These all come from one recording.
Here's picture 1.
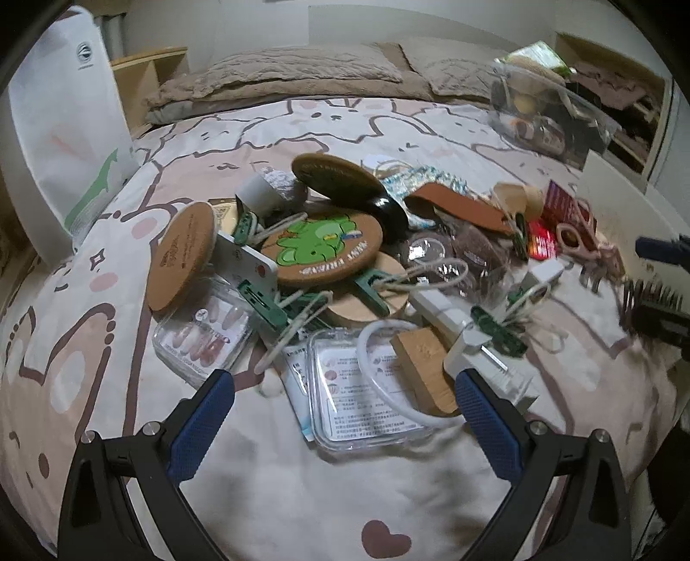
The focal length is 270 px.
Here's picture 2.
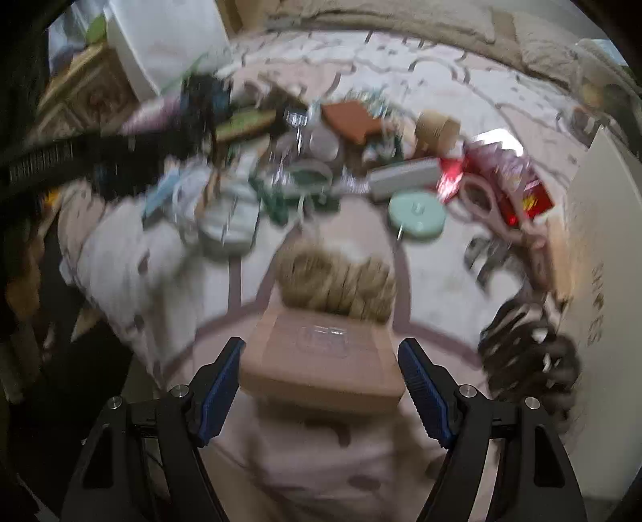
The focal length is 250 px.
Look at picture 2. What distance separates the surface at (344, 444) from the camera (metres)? 0.130 meters
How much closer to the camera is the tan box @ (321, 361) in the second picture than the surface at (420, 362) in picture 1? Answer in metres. 0.038 meters
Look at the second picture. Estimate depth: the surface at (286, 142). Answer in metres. 0.230 meters
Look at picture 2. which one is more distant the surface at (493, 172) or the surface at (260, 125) the surface at (260, 125)
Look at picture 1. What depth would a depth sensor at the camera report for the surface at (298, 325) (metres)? 0.158 meters
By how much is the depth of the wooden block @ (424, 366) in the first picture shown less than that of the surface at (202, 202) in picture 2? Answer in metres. 0.069 meters
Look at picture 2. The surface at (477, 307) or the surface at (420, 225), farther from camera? the surface at (420, 225)
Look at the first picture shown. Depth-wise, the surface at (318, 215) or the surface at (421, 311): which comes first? the surface at (421, 311)
